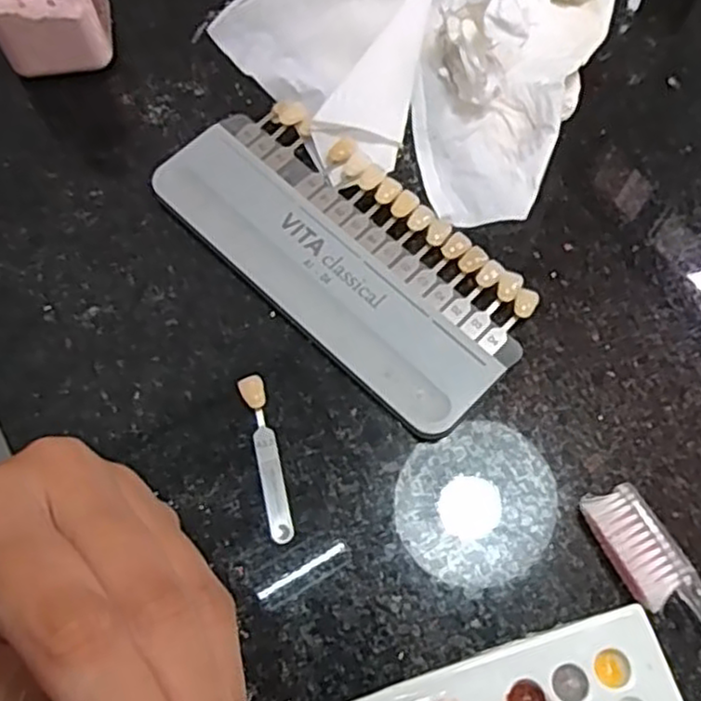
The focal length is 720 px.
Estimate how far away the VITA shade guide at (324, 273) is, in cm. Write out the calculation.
Edge pixels: (209, 126), (493, 386)
True size: about 14.2 cm
Apparent size = sqrt((493 - 209)^2 + (386 - 126)^2) = 385 px
Depth = focal length * true size / apparent size = 720 * 14.2 / 385 = 26.6 cm
